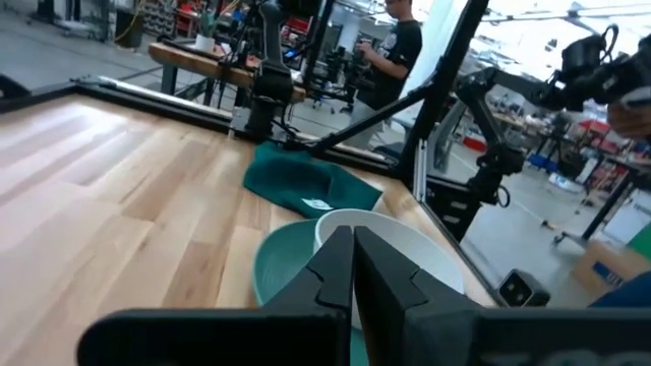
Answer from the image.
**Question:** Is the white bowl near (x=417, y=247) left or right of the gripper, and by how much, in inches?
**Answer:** right by 3.6 in

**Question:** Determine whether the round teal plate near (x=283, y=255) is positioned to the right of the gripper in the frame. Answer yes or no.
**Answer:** no

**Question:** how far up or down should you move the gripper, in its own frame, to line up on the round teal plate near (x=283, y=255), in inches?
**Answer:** down by 5.8 in

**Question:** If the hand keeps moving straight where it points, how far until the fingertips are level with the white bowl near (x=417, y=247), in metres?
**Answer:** 0.237 m

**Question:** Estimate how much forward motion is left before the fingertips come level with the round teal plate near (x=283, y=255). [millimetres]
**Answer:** 227 mm

